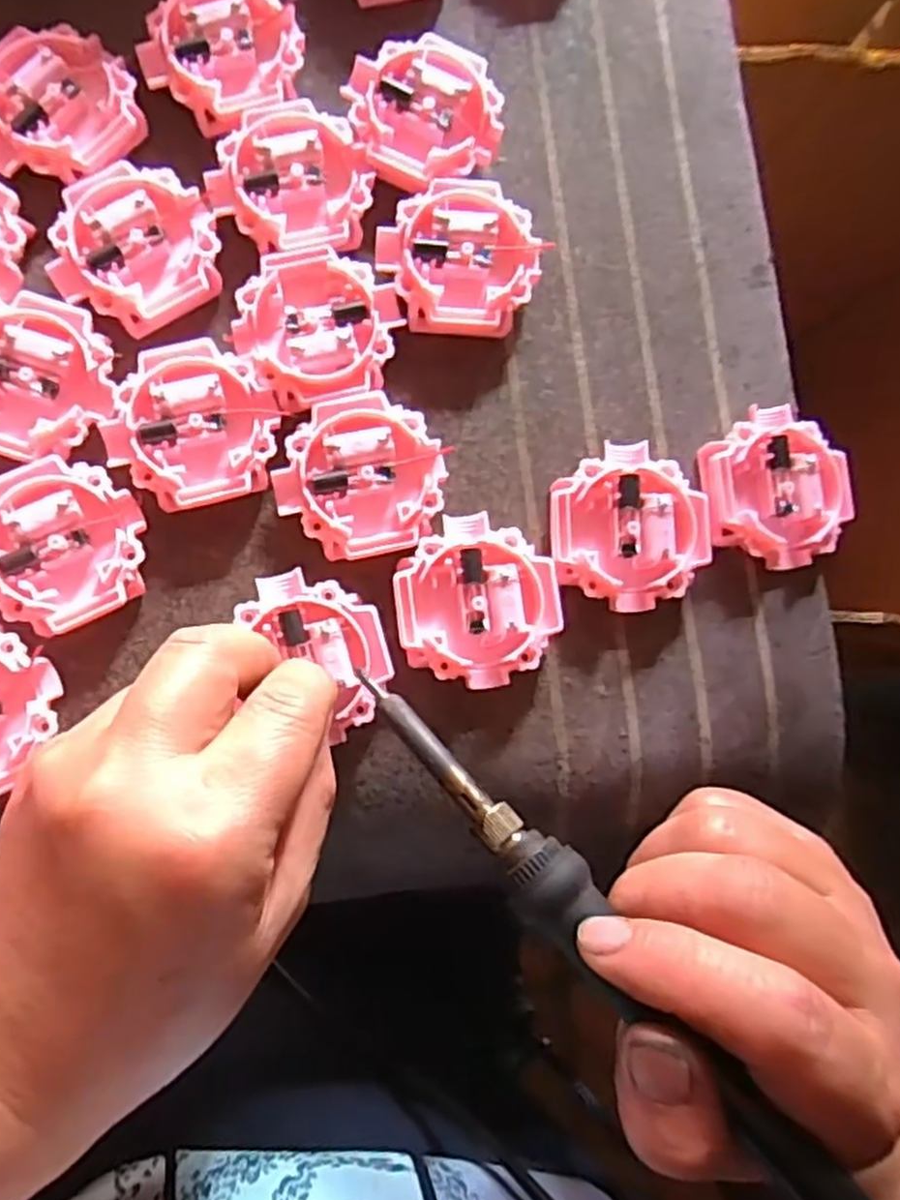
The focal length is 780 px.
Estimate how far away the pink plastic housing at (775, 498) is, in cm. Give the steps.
Edges: (779, 405), (779, 571)
Actual span ≈ 5.7 cm
Span in pixels = 571 - 405 = 166 px
Distance from the camera = focal length × actual span / span in pixels = 780 × 5.7 / 166 = 26.8 cm
